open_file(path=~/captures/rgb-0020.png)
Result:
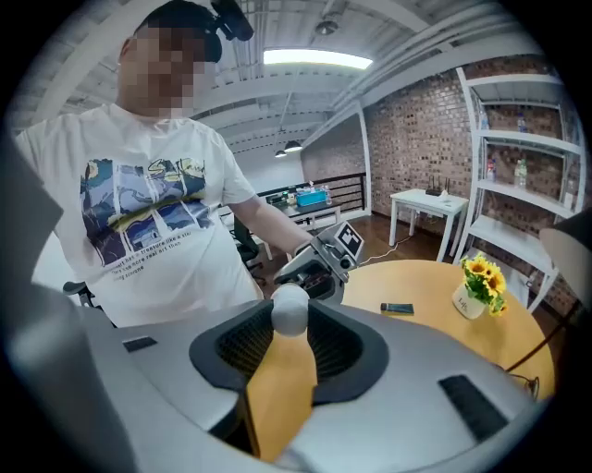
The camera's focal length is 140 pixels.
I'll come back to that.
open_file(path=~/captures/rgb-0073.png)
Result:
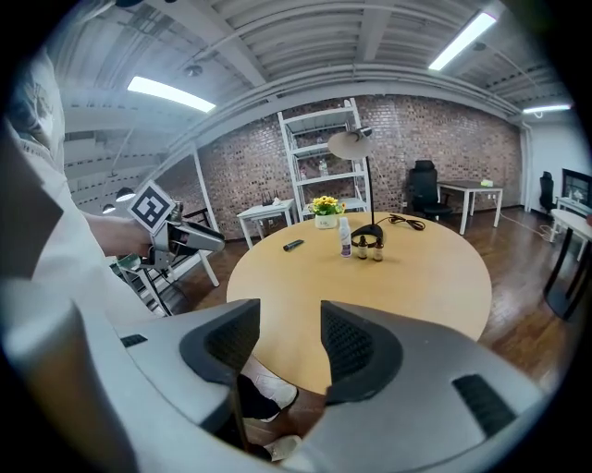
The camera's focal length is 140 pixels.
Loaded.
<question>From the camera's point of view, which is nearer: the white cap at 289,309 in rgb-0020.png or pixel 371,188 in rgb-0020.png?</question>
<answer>white cap at 289,309 in rgb-0020.png</answer>
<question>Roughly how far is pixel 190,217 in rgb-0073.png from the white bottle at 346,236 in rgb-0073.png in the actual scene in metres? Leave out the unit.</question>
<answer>3.33</answer>
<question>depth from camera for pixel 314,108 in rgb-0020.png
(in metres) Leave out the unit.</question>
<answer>2.97</answer>
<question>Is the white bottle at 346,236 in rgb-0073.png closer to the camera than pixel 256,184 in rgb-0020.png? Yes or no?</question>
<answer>Yes</answer>
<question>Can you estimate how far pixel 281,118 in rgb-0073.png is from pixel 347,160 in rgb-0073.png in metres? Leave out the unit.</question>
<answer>1.27</answer>
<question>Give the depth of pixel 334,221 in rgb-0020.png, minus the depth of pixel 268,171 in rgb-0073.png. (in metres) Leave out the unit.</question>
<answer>0.49</answer>
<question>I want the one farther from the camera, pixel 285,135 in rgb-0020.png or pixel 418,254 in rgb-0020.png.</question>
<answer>pixel 285,135 in rgb-0020.png</answer>
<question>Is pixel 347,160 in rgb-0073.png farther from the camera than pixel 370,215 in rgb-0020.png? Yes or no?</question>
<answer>No</answer>
